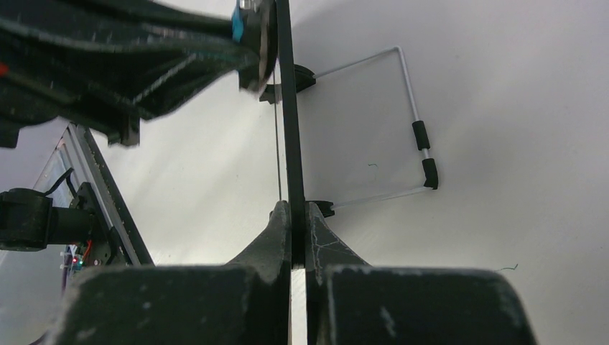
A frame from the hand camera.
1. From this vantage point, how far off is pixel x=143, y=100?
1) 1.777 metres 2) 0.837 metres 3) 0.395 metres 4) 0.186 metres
4)
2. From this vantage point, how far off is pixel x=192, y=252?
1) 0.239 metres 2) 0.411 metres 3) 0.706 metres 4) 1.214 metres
2)
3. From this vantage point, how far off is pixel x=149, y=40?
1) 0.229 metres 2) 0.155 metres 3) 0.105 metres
2)
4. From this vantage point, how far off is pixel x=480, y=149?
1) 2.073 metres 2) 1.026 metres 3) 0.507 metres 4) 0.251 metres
4)
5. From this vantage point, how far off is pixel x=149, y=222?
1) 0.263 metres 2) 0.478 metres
2)
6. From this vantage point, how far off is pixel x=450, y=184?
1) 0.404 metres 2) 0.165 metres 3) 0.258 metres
3)
